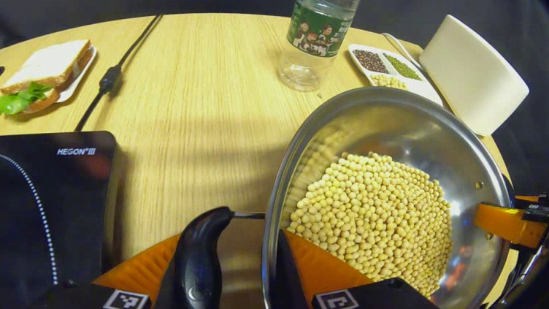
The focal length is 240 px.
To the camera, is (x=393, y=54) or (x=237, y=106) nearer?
(x=237, y=106)

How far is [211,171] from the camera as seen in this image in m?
0.192

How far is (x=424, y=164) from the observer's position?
0.719 feet

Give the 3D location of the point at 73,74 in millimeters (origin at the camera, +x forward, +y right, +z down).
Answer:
(191, -242, -111)

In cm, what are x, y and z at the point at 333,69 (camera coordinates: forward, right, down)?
(31.7, 9.2, -13.9)

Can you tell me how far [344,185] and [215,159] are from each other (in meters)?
0.116

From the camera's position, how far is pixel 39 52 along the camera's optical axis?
0.579 ft

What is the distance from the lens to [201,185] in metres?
0.182

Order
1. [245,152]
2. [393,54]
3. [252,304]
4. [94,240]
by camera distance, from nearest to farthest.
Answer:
[94,240]
[252,304]
[245,152]
[393,54]

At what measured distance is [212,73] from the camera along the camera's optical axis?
26.3cm

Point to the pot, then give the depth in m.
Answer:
(385, 124), 0.198 m

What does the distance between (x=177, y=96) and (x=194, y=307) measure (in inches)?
8.87

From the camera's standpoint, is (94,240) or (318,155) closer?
(94,240)

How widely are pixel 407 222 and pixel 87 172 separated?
260mm

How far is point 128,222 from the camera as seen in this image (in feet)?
0.483

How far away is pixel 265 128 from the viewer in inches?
9.12

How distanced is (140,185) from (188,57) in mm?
209

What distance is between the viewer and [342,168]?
0.665 ft

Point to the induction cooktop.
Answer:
(18, 215)
